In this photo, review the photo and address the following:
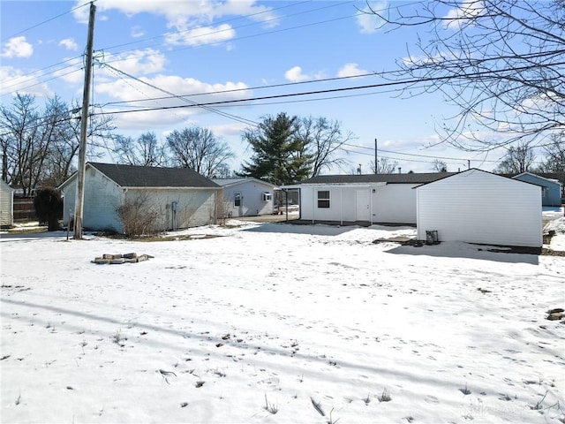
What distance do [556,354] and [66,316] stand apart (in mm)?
6672

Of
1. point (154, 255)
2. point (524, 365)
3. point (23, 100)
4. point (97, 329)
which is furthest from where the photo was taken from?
point (23, 100)

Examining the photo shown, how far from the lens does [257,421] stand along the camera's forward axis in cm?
301

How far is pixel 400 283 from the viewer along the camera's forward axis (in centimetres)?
872

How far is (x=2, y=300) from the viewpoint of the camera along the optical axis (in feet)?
22.1

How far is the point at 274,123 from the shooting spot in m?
43.5

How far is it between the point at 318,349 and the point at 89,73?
54.1ft

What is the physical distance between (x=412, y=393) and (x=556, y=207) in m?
47.2

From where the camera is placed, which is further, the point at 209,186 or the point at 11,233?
the point at 209,186

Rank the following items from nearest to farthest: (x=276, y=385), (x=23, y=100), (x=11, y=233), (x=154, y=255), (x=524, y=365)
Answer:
(x=276, y=385) → (x=524, y=365) → (x=154, y=255) → (x=11, y=233) → (x=23, y=100)

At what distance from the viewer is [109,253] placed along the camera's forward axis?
1274 cm

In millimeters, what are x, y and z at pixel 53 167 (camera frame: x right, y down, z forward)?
(-23529, -4579, 39125)

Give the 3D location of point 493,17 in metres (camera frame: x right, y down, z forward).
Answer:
(1.94, -1.79, 3.51)

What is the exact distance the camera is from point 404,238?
1722 centimetres

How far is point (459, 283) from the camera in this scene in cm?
884

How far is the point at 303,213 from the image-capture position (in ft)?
89.1

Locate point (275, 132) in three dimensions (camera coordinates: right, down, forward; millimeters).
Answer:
(-748, -9025, 43031)

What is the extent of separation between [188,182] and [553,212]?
3187 centimetres

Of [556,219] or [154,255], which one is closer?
[154,255]

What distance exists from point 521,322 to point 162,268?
8.12 m

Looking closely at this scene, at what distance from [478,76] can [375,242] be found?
13106mm

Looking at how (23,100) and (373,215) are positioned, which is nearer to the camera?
(373,215)

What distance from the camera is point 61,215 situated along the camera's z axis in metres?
21.9
